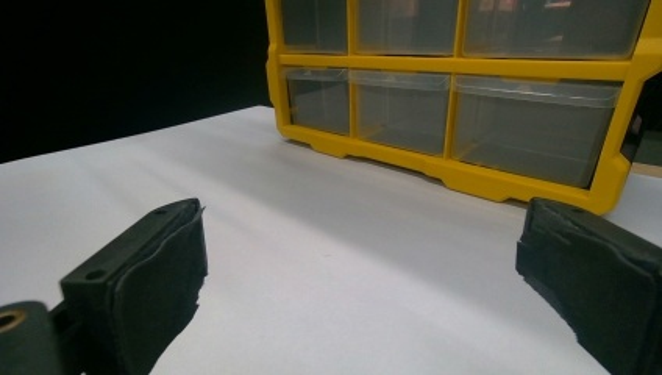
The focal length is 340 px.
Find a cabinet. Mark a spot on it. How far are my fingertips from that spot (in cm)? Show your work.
Where the fingertips would meet: at (357, 207), depth ≈ 11.2 cm
Cabinet: at (469, 66), depth ≈ 28.5 cm
Ahead = object depth − fingertip depth = 28.5 − 11.2 = 17.3 cm
Right of the fingertips ≈ 10.8 cm
Down from the fingertips ≈ -10.8 cm
Total distance = √(ahead² + right² + down²) = √(17.3² + 10.8² + (-10.8)²) = 23.1 cm
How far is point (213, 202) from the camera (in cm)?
33.6
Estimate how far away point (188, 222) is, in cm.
7.8
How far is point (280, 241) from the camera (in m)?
0.27
